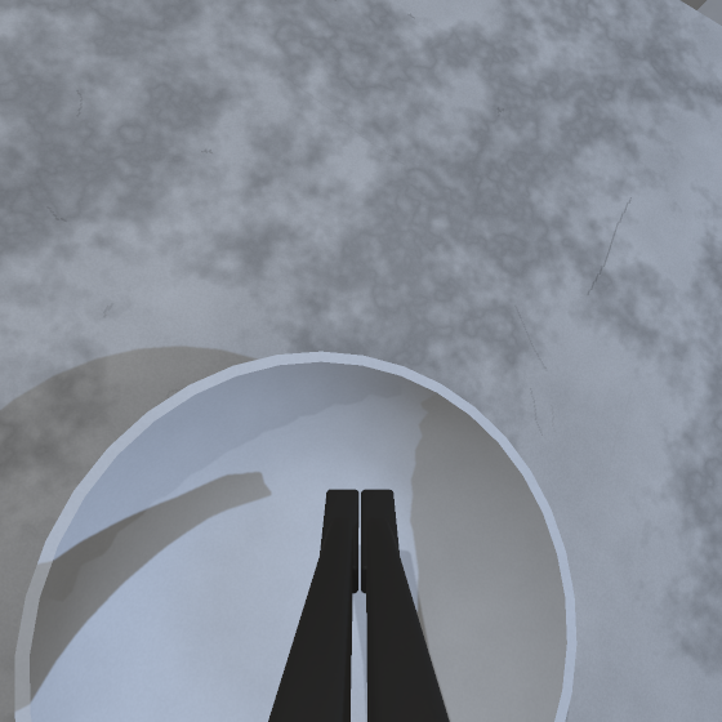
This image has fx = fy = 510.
So how far away from us is the bowl @ (237,544) in this picture? Answer in a sentence.
Answer:
The depth is 15.4 cm.
Which of these two is further from the camera: point (695,31), point (74,460)? Answer in a sentence.
Answer:
Point (695,31) is farther.
Tell me the distance from the viewpoint to point (160,373). Tell me briefly.
Answer:
Depth: 16.4 cm.
The bowl @ (237,544) is how far from point (160,373)? Answer in a sentence.
Answer:
It comes to 5.9 cm.
